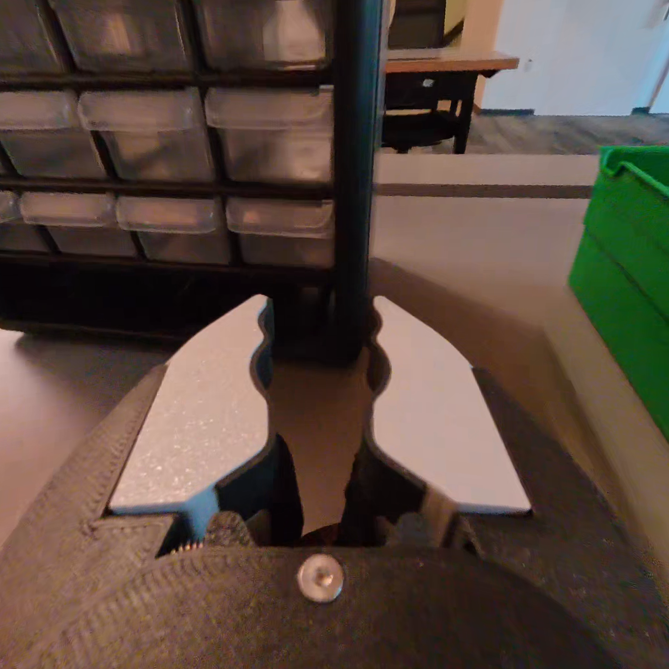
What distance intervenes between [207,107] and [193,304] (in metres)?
0.133

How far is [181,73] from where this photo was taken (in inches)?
6.02

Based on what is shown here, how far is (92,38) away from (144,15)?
0.087 feet

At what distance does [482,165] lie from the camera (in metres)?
0.554

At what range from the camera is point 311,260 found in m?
0.205

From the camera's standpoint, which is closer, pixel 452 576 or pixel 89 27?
pixel 452 576

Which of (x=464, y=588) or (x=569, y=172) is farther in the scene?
(x=569, y=172)

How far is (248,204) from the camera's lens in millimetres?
183

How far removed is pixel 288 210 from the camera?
0.182 metres

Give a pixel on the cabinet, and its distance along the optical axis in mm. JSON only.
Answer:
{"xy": [350, 123], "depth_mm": 143}

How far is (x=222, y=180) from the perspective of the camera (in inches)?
7.18

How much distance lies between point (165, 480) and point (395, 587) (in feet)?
0.138

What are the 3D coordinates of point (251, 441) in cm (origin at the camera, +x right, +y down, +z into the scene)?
(-1.7, 2.1, 7.4)

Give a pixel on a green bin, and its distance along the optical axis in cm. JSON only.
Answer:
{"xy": [665, 289], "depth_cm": 19.4}

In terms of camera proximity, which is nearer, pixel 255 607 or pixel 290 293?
pixel 255 607

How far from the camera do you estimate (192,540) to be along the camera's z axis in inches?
2.58

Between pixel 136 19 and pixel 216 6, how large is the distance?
1.40 inches

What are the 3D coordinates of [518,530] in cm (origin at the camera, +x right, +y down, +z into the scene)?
(2.9, 3.2, 6.2)

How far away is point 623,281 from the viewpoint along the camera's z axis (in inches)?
9.13
